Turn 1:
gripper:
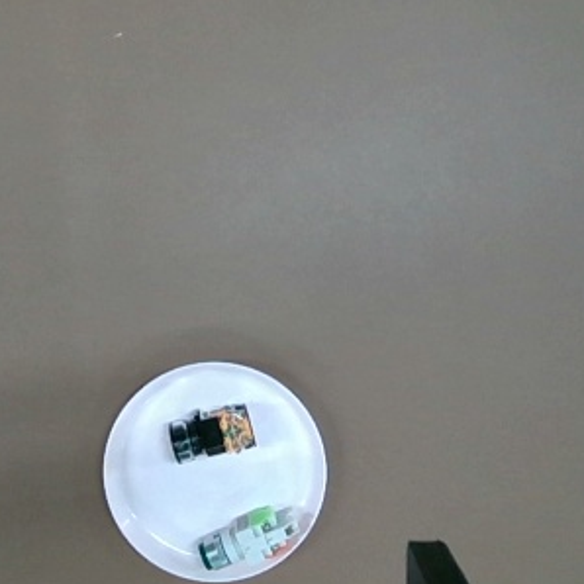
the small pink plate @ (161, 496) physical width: 7.3 in
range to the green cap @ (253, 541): 24.0 in
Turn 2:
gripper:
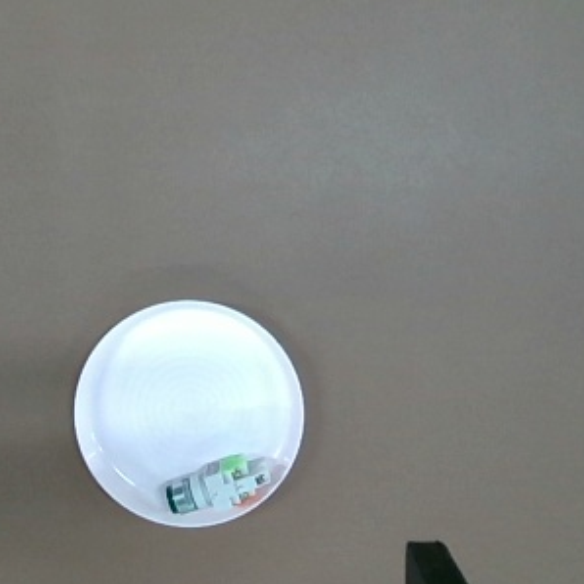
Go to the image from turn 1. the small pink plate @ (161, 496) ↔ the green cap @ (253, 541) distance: 3.4 in
